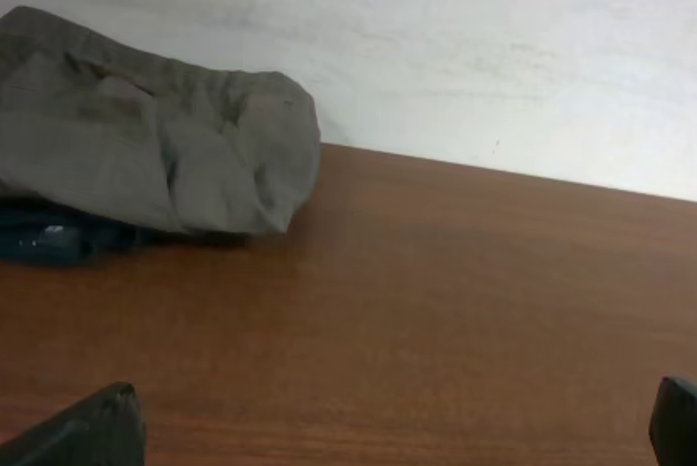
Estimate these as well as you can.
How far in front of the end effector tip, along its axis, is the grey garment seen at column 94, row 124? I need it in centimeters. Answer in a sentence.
Along where the gripper points, the separation between its tips and the grey garment seen at column 94, row 124 is 28.7 cm.
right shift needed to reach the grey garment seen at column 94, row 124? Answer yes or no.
no
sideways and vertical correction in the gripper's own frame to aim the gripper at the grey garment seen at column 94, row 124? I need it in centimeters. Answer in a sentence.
To line the gripper up with the grey garment seen at column 94, row 124 in its own frame, it should move 21.6 cm to the left and 2.8 cm down.
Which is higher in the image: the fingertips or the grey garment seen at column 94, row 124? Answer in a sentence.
In the image, the grey garment seen at column 94, row 124 appears higher than the fingertips.
